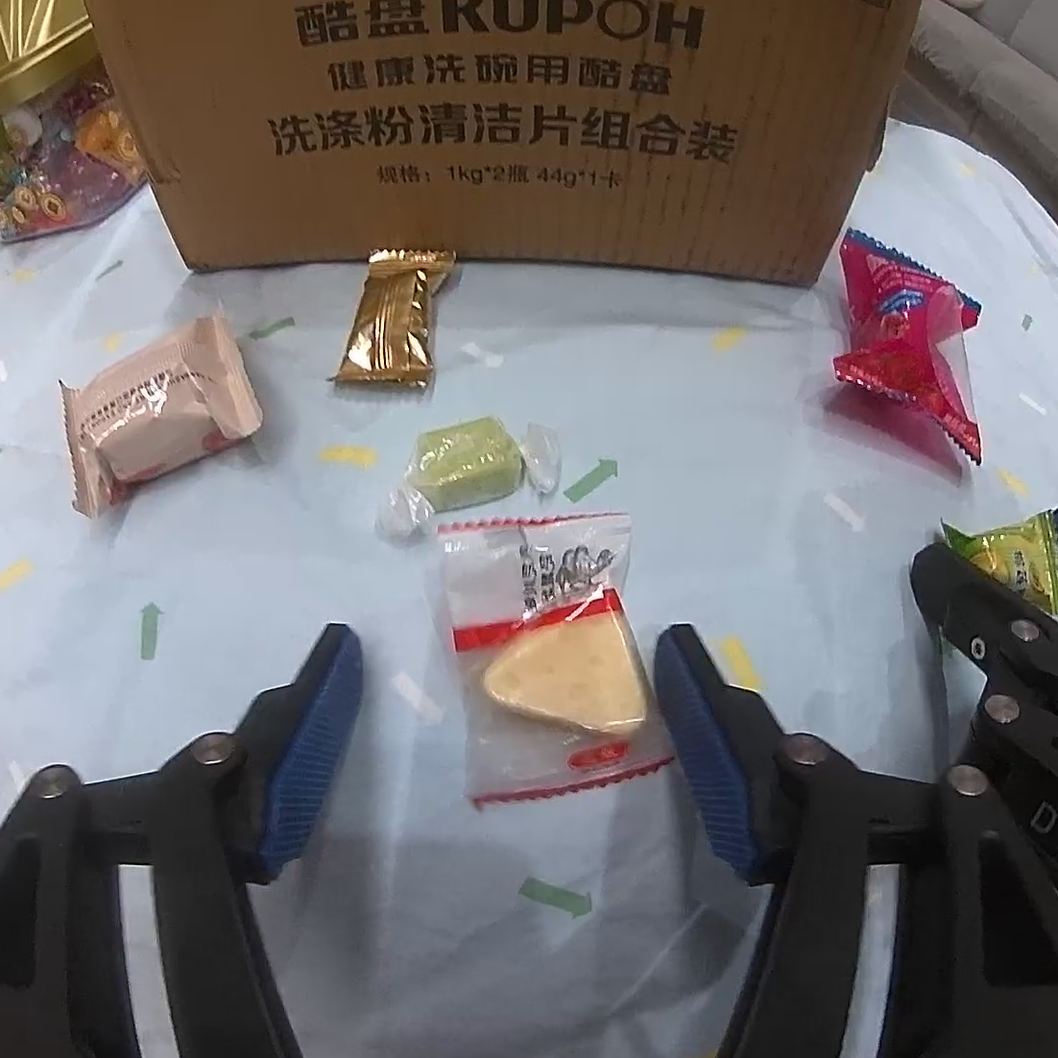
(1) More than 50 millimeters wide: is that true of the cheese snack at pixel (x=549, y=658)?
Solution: No.
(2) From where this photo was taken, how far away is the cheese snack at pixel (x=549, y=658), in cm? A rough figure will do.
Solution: Roughly 12 centimeters.
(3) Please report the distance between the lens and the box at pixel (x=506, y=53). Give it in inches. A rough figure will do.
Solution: Roughly 5 inches.
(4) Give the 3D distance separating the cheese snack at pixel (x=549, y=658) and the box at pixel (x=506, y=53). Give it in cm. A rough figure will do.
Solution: Roughly 15 centimeters.
